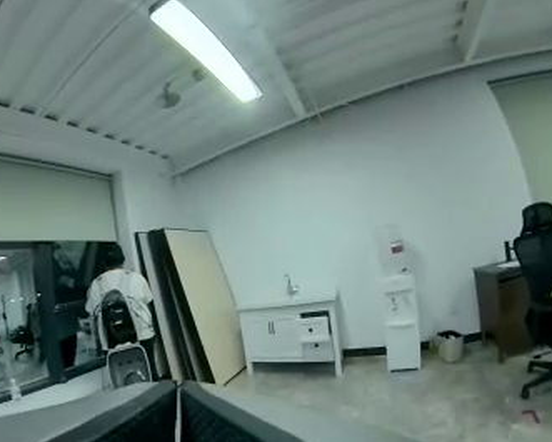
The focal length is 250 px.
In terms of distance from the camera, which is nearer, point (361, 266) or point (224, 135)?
point (361, 266)

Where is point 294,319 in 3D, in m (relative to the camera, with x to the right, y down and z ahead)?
(0.231, 1.018, 2.609)

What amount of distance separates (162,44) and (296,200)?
2.226 meters

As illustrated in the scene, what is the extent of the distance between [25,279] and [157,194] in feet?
6.843

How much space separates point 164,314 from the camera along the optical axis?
8.316ft

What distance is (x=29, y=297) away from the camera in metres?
1.505

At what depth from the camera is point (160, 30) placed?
1.565m

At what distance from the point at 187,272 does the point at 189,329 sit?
652 mm

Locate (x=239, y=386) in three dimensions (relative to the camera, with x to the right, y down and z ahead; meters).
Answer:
(-0.283, 1.737, 2.337)

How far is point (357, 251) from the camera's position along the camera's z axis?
2.986 metres

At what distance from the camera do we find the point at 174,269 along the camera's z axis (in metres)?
2.576

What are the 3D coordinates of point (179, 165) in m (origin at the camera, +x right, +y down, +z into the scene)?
(-1.410, -0.871, 3.605)

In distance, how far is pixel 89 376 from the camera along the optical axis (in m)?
1.722

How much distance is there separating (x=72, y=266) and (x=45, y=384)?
4.134 ft

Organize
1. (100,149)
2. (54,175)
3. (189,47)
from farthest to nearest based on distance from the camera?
(100,149) > (54,175) > (189,47)

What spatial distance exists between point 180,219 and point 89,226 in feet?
4.828

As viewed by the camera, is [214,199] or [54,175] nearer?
[54,175]

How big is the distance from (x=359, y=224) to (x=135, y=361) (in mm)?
2684

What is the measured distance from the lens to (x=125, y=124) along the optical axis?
244.0 centimetres

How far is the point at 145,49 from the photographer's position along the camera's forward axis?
1662 millimetres

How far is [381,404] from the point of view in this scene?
1.774 meters

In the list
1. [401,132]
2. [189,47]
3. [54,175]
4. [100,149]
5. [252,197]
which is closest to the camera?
[189,47]

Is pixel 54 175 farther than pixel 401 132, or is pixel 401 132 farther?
pixel 401 132
